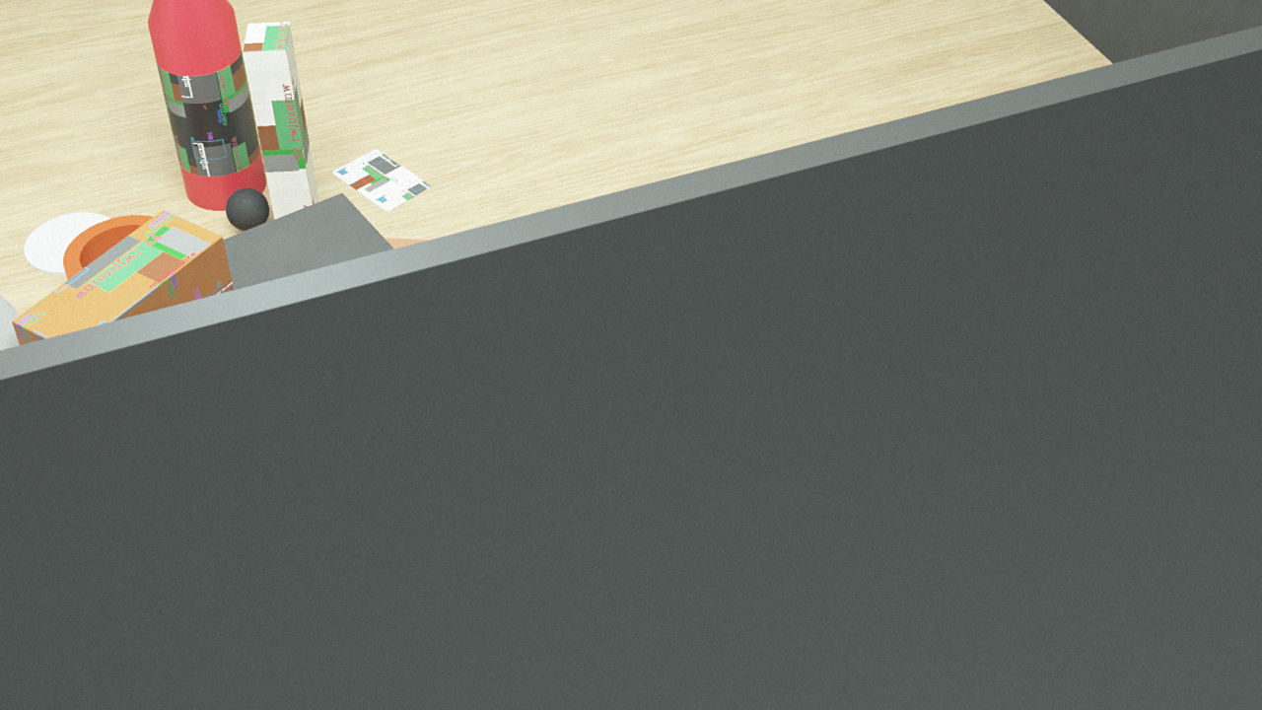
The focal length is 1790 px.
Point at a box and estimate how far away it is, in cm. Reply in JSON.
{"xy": [280, 116], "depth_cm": 155.9}
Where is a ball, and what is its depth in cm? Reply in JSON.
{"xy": [246, 208], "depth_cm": 162.3}
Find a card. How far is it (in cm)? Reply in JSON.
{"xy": [382, 179], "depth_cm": 170.5}
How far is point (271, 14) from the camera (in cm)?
192.7
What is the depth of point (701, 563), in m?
1.079
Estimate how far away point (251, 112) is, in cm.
164.3
